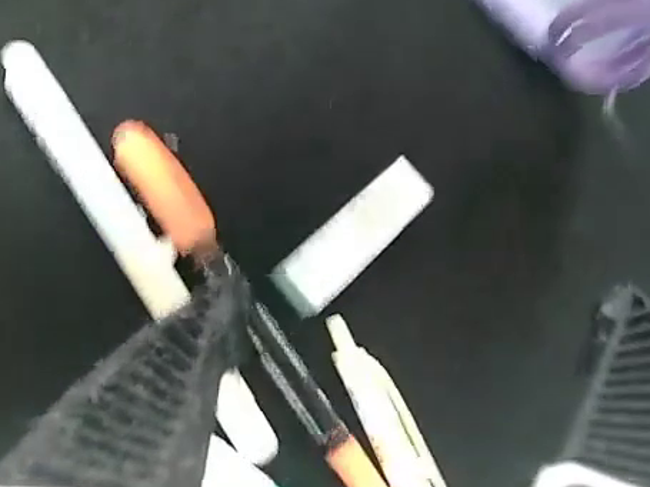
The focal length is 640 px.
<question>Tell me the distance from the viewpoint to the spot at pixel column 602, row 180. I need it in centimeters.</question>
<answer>28.1 cm</answer>
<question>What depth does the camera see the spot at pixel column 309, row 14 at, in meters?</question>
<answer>0.256 m</answer>
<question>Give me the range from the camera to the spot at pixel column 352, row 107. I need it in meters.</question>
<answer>0.250 m</answer>
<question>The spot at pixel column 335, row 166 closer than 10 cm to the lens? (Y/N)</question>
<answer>N</answer>
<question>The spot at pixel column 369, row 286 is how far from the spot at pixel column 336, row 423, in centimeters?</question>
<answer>4.9 cm</answer>
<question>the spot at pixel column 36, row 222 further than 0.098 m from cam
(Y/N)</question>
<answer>Y</answer>
